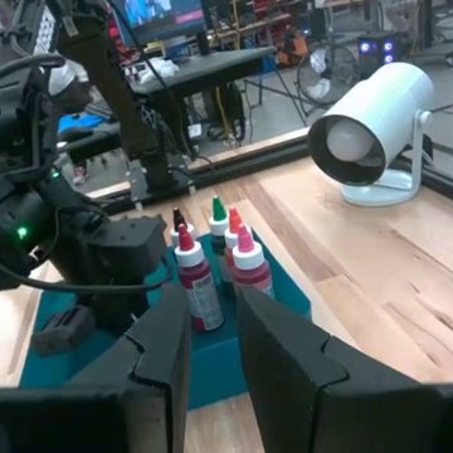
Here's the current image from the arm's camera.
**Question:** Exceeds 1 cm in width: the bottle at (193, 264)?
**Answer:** yes

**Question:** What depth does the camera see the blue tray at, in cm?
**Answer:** 33.5 cm

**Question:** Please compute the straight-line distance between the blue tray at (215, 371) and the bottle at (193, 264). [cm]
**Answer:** 10.5 cm

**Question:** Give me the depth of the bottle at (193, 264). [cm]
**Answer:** 39.8 cm

